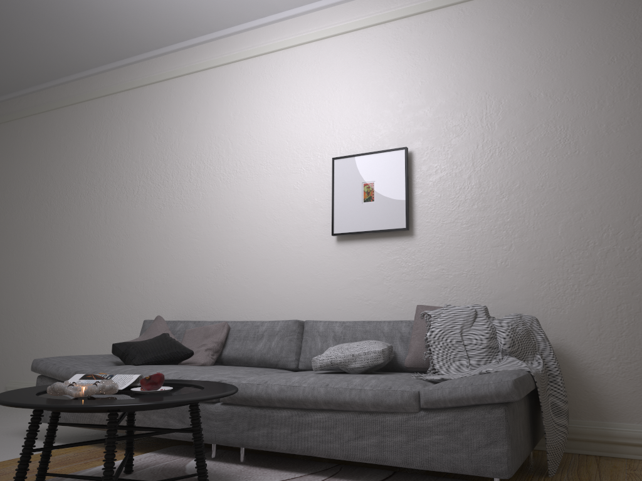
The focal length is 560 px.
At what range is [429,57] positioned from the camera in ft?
12.7

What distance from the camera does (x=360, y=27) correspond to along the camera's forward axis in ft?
13.6

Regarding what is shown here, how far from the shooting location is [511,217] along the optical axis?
3.47 metres

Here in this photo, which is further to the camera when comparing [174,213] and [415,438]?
[174,213]

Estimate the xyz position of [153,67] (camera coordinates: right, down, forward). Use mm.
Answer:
(-1749, -1606, 5129)

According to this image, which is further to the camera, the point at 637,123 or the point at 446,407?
the point at 637,123

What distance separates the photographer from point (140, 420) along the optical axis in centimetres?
310

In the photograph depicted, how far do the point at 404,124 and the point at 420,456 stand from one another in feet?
7.59

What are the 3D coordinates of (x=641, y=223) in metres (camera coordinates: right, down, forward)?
(1.69, -0.10, 3.14)

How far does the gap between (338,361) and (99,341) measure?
2.96m

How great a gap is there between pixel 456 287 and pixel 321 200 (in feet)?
3.92

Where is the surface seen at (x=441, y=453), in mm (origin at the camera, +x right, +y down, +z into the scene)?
(413, 891, 2326)

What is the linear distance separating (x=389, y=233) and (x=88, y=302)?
9.88 feet

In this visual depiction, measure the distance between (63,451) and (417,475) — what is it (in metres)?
2.02

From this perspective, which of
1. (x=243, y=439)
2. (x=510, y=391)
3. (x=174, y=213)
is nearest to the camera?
(x=510, y=391)

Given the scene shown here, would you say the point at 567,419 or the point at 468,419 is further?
the point at 567,419

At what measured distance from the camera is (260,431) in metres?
2.74

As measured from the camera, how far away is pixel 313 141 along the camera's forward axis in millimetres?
4220

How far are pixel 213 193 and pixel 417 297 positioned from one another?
1970 mm

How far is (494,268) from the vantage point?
11.4 ft

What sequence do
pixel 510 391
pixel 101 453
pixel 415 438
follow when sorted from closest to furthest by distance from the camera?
pixel 510 391 → pixel 415 438 → pixel 101 453

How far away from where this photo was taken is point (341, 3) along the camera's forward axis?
4.26 metres

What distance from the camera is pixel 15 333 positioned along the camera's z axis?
5504mm
